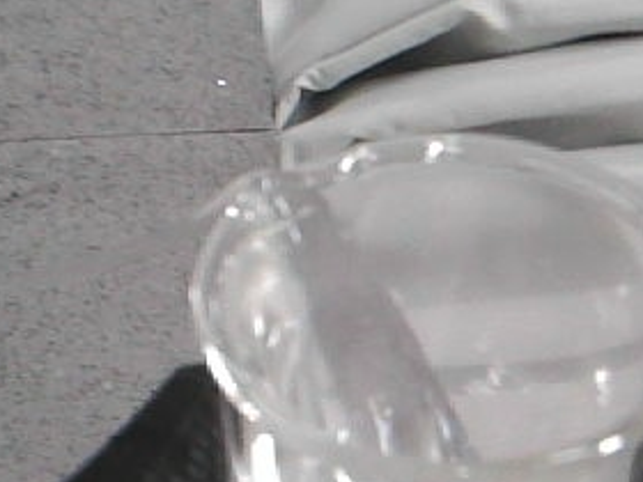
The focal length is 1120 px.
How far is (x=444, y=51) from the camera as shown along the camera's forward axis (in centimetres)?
55.1

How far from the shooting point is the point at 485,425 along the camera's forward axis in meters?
0.140

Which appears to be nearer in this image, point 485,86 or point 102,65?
point 102,65

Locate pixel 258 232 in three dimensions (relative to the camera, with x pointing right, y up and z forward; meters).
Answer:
(-0.007, 0.001, 0.120)

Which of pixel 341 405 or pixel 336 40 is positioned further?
pixel 336 40

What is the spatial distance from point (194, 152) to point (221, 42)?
0.064 meters

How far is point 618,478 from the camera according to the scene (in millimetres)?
114

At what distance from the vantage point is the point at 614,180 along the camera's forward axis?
1.694 feet

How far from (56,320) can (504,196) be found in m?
0.351

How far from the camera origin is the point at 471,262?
130 millimetres

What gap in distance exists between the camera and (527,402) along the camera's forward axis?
0.450 feet

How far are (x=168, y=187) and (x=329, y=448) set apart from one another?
42.9 cm

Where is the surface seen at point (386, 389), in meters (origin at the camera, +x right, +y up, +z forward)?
(0.008, -0.018, 0.138)

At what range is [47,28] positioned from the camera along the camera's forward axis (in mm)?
454

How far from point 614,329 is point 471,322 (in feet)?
0.056

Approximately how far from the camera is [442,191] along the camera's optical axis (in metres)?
0.124

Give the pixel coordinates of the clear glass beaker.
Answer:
[451, 370]

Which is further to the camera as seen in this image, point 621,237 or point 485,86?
point 485,86
